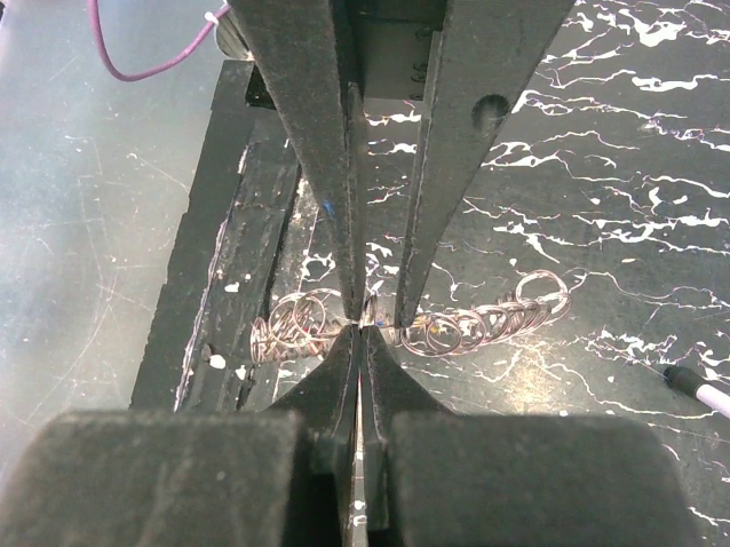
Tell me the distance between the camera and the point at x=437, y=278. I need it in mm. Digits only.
418
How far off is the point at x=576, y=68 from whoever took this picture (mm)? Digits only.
428
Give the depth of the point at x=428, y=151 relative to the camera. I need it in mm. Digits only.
106
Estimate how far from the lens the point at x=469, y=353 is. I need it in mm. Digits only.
398
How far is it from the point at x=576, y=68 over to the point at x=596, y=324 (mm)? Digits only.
245
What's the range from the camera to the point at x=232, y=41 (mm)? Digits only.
527
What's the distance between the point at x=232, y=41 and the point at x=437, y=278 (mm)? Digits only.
373
